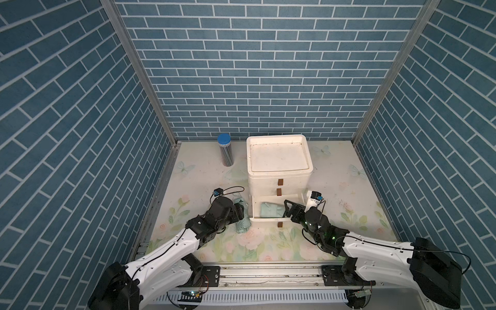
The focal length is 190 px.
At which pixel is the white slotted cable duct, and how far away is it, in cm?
(318, 296), 71.6 cm
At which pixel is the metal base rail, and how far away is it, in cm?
(233, 277), 76.7 cm
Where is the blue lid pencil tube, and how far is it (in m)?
(224, 140), 0.961 m
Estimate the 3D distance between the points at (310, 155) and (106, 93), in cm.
83.1
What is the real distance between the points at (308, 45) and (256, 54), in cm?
23.2
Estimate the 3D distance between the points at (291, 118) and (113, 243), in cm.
103.5
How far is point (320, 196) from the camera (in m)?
0.742
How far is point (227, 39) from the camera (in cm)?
81.2
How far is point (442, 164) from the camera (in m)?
0.684
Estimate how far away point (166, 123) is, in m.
1.133
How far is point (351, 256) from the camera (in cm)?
59.0
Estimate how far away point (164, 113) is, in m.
1.097
